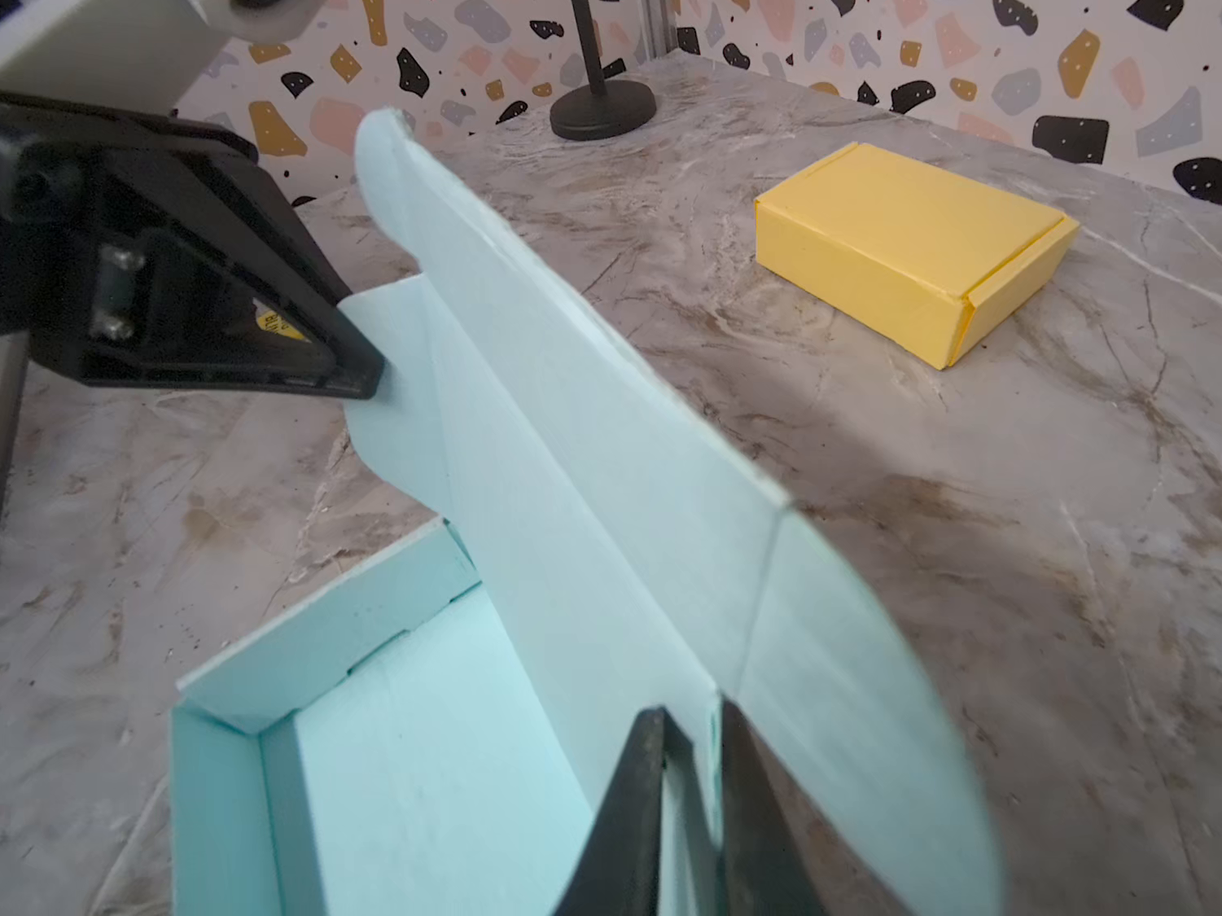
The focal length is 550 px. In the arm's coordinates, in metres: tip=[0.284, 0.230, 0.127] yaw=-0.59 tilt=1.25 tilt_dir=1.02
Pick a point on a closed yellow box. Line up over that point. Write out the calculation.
Closed yellow box: at (909, 243)
Where the gripper would land: (682, 734)
Gap right in the picture ≈ 0.120 m
Gap up in the picture ≈ 0.247 m
Picture right, in the arm's axes = (cos(yaw), sin(yaw)) = (cos(-0.59), sin(-0.59)) = (0.831, -0.556)
Picture up, in the arm's axes = (-sin(yaw), cos(yaw)) = (0.556, 0.831)
Move = gap right × picture right + gap up × picture up = 0.120 × (0.831, -0.556) + 0.247 × (0.556, 0.831) = (0.237, 0.139) m
Goal = tip + move = (0.284, 0.230) + (0.237, 0.139) = (0.521, 0.369) m
Length of the move = √(0.237² + 0.139²) = 0.275 m
Already lined up (within 0.02 m)? 0.275 ≥ 0.02, so no
